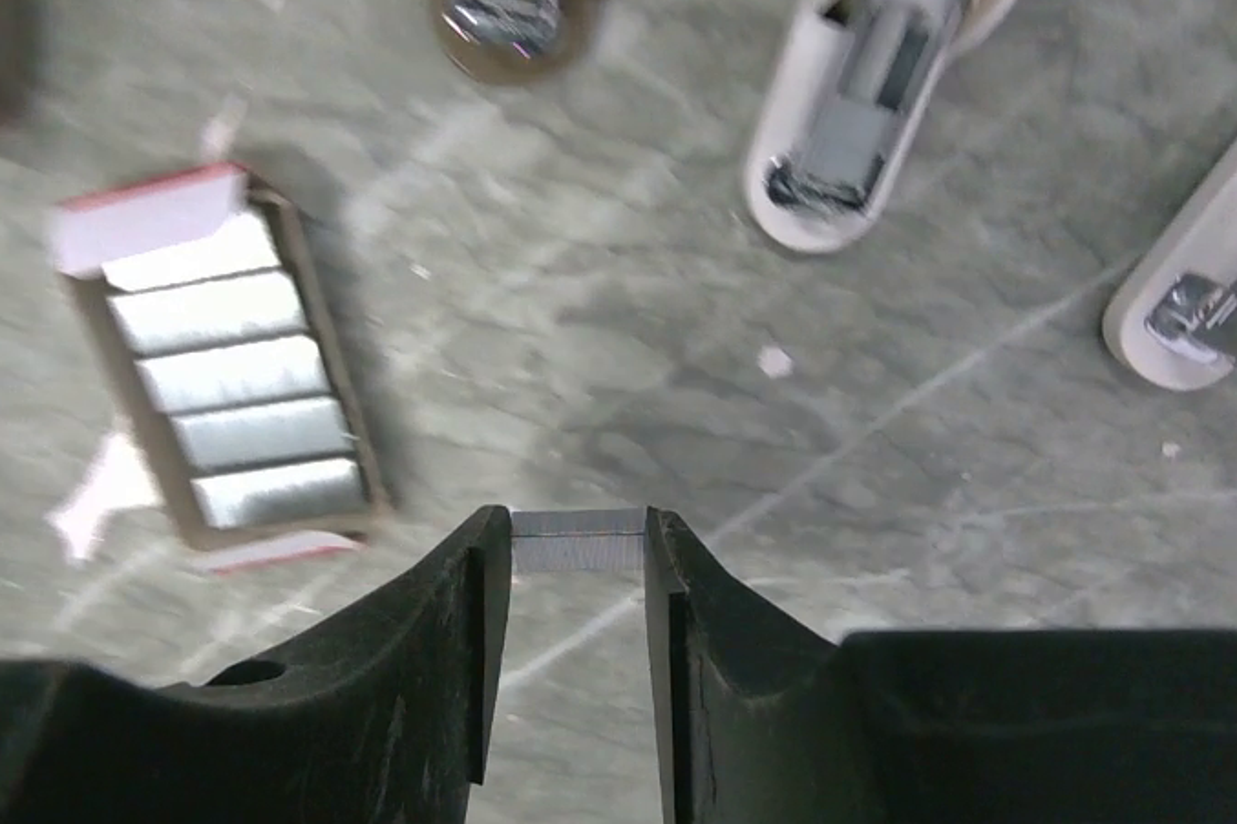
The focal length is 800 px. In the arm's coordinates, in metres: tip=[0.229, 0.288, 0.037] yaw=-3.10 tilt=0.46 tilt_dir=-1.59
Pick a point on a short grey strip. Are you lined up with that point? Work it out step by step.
Short grey strip: pixel (563, 539)
Where the gripper would land: (577, 518)
Error right in the image ≈ -0.003 m
Error up in the image ≈ -0.004 m
Image right, in the arm's axes = (cos(yaw), sin(yaw)) = (cos(-3.10), sin(-3.10)) = (-0.999, -0.042)
Image up, in the arm's axes = (-sin(yaw), cos(yaw)) = (0.042, -0.999)
Move = error right × image right + error up × image up = -0.003 × (-0.999, -0.042) + (-0.004) × (0.042, -0.999) = (0.003, 0.004) m
New position = tip + move = (0.229, 0.288) + (0.003, 0.004) = (0.232, 0.292) m
Distance to move = √(0.003² + 0.004²) = 0.005 m
Lined up (within 0.02 m)? 0.005 < 0.02, so yes
